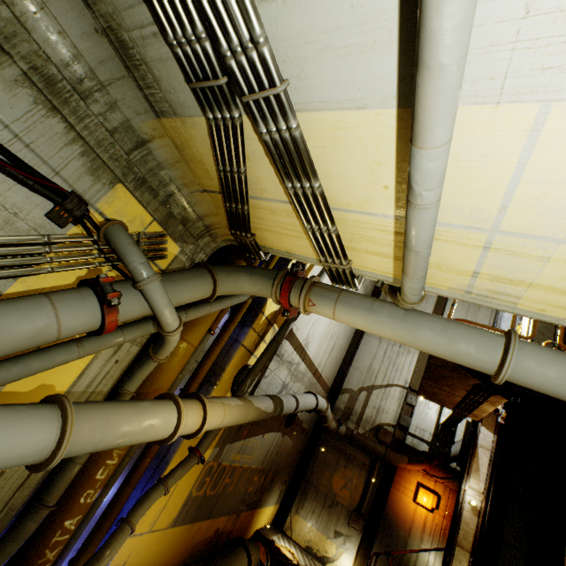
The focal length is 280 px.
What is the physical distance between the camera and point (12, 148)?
2.66 m

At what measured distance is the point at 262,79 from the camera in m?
2.12

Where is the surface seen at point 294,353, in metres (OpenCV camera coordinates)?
(0.40, 2.37, 9.55)

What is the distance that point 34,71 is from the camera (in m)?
2.65

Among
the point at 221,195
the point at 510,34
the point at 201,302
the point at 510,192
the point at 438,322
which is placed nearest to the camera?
the point at 510,34

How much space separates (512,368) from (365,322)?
162 cm

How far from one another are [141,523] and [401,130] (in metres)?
7.56

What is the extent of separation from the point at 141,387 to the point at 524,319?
1003cm

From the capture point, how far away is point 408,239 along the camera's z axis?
2572mm

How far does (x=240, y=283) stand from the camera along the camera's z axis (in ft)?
15.1

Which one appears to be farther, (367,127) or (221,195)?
(221,195)

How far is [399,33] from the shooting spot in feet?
5.37

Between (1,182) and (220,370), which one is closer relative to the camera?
(1,182)

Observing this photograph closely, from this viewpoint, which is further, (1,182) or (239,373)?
(239,373)

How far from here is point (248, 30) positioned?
75.2 inches

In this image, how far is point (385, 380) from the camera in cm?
1423

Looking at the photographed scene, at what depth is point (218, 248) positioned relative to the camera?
5.14 meters

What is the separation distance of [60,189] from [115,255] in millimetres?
919

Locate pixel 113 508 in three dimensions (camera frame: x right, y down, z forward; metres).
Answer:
(-2.92, 3.90, 4.89)

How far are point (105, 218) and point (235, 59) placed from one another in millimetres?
2452

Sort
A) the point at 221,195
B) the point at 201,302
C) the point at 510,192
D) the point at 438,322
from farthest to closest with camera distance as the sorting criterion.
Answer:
the point at 201,302 > the point at 221,195 > the point at 438,322 > the point at 510,192

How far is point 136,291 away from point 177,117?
2020 millimetres

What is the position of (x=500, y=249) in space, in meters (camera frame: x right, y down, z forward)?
(1.93, -0.29, 2.50)
